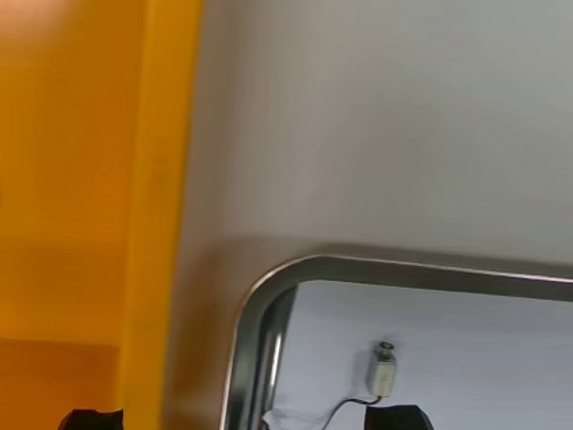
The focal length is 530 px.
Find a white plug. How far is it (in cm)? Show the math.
Location: (382, 370)
Endpoints: (376, 396), (389, 343)
Size in the image = √((389 − 376)² + (396 − 343)²) = 55 px
Real size ≈ 2.8 cm
Distance from the camera = focal length × real size / size in the image = 530 × 2.8 / 55 = 27.0 cm
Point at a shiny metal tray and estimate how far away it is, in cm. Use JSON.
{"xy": [260, 331], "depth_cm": 24.8}
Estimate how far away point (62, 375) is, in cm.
24.6
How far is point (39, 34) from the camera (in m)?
0.224
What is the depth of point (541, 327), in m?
0.278
